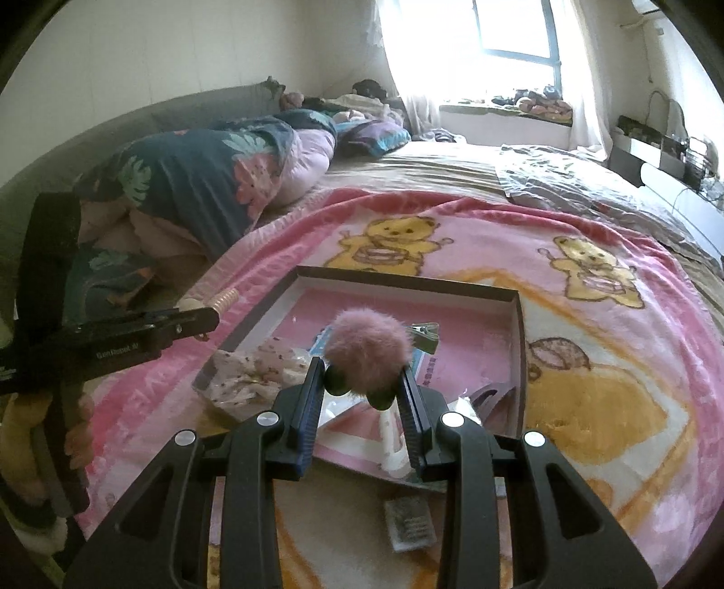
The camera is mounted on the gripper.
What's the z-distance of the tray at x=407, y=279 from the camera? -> Close to 33.2 centimeters.
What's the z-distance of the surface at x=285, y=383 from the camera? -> Close to 25.1 centimeters.
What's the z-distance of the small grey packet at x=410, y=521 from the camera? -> Close to 14.0 centimeters.
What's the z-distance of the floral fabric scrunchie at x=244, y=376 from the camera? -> Close to 25.1 centimeters.
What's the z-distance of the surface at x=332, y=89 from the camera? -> Close to 216.3 centimeters.
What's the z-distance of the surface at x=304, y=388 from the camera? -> Close to 9.3 centimeters.
